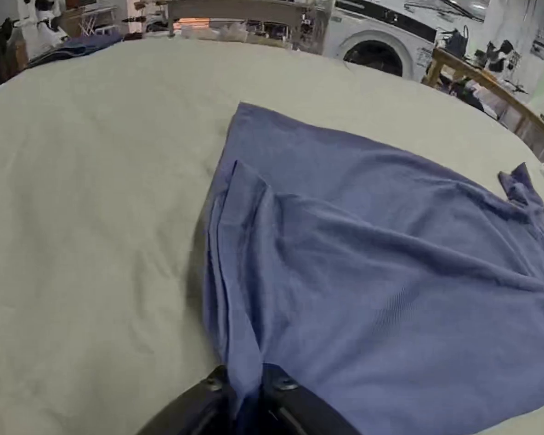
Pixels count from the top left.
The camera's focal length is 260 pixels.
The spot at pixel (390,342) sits 15.9 centimeters from the camera.
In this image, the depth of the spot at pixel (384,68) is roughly 126.0 centimeters.
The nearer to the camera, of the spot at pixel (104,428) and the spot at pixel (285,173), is the spot at pixel (104,428).
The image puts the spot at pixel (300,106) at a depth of 36.9 centimeters.
